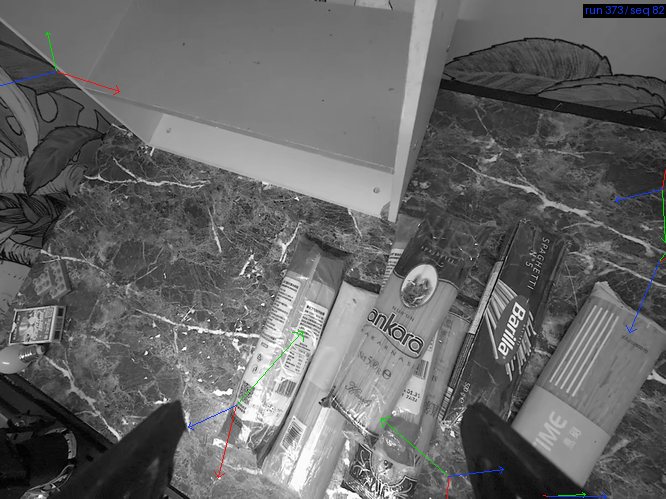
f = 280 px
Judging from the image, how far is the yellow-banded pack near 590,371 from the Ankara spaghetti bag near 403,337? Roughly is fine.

It comes to 22 cm.

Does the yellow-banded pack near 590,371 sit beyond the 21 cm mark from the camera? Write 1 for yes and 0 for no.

1

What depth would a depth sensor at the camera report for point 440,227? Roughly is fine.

Roughly 36 cm.

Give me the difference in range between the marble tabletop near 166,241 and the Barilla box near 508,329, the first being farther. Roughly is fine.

It's 15 cm farther away.

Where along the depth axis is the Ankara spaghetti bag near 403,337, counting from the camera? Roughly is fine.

Maybe 32 cm.

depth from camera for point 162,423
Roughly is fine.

Approximately 8 cm.

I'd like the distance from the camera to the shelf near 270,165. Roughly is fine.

50 cm.

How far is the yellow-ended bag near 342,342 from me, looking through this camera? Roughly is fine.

Depth: 38 cm.

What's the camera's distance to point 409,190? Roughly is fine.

I'd say 46 cm.

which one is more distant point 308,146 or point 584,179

It's point 584,179.

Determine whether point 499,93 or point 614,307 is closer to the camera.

It looks like point 614,307 is nearer.

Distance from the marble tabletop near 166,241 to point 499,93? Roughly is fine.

~63 cm

